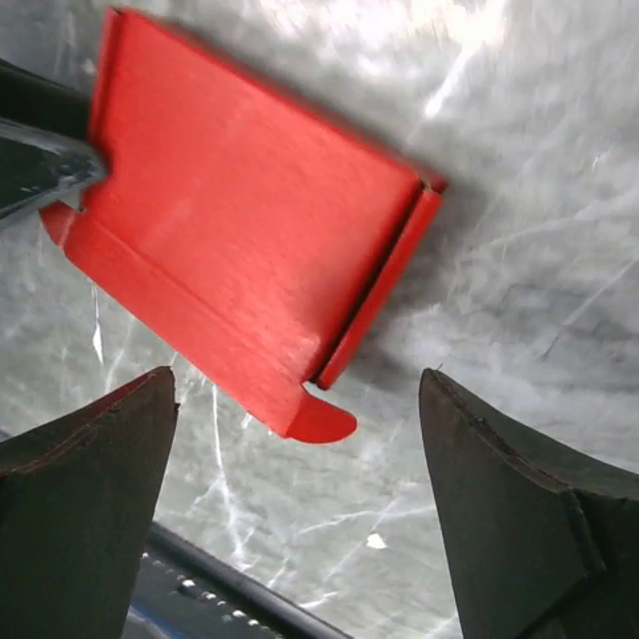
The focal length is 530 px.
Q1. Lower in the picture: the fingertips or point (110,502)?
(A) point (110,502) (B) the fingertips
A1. A

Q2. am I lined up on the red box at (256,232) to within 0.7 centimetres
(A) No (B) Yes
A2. A

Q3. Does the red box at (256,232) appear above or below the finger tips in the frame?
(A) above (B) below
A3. A

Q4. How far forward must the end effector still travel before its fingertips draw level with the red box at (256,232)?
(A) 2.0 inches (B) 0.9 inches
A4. A

